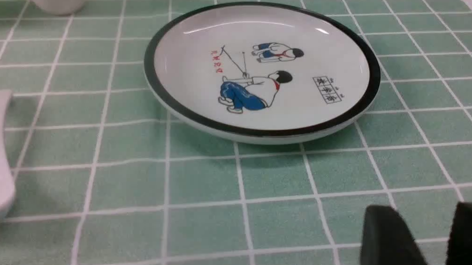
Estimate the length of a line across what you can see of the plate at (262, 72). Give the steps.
Physical size ≈ 18.5 cm
Opposite edges: (145, 73), (379, 73)
Size in the image = 379 - 145 = 234 px
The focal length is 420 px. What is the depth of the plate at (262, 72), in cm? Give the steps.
Distance = focal length · physical size / size in the image = 420 · 18.5 / 234 = 33.2 cm
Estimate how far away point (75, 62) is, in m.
0.367
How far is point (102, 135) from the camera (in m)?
0.305
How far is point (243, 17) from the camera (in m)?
0.417
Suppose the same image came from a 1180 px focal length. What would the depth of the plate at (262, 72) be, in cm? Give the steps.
Distance = focal length · physical size / size in the image = 1180 · 18.5 / 234 = 93.3 cm
